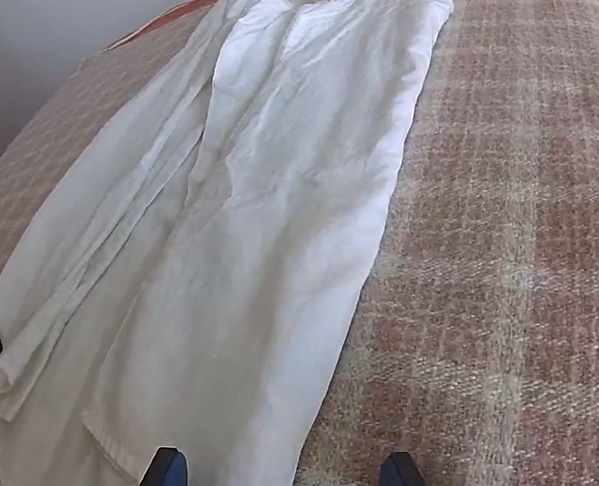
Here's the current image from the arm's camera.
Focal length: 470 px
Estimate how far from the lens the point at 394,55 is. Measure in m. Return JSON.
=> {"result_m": 0.251}
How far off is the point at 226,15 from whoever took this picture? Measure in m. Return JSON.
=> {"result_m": 0.403}
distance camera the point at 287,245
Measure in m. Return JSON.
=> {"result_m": 0.181}
